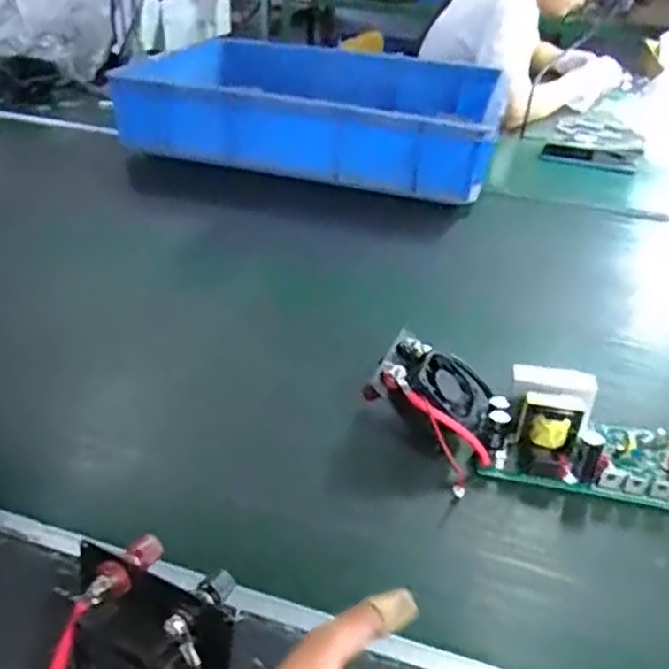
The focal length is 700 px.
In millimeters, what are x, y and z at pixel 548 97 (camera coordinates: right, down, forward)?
(421, -467, 1370)

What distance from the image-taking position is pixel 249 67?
1214 millimetres

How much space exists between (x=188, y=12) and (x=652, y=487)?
1.407 m

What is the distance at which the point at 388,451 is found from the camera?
0.586 m

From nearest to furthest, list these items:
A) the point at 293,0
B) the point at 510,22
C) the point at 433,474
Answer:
the point at 433,474
the point at 510,22
the point at 293,0

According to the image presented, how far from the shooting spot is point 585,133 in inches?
51.42

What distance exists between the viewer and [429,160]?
37.89 inches

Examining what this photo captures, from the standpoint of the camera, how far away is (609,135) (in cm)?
130.7

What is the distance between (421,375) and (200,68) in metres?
0.840

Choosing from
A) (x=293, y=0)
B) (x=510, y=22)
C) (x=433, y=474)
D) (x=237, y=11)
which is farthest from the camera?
(x=293, y=0)

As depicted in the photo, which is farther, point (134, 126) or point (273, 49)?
point (273, 49)

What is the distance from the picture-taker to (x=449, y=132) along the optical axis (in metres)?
0.919

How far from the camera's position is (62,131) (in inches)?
55.89

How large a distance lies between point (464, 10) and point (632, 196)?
0.542 m

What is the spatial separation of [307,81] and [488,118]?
41.5cm

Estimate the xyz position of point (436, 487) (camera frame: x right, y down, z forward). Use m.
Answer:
(0.084, 0.125, 0.569)

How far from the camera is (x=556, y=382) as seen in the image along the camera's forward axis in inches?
23.70

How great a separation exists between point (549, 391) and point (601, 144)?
0.852 meters

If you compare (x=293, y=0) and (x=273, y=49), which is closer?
(x=273, y=49)

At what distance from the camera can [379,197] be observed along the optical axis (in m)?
1.064

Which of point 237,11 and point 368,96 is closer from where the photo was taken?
point 368,96

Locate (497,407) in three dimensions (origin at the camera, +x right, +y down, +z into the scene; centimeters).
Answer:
(13.9, 6.2, 59.0)

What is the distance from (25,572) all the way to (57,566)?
0.020 meters
